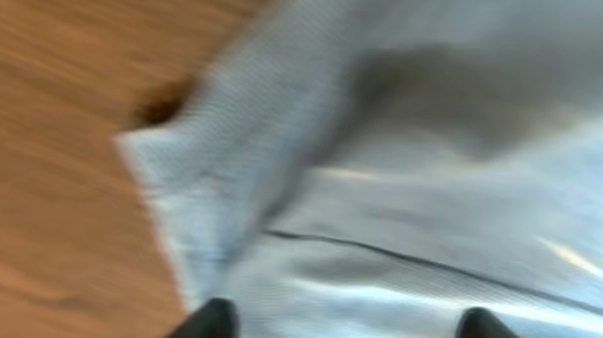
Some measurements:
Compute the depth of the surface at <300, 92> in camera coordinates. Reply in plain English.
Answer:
It's 12.3 cm away.
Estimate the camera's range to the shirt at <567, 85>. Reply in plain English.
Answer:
The depth is 10.5 cm.
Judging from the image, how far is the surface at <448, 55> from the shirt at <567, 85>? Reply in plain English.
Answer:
roughly 2.5 cm
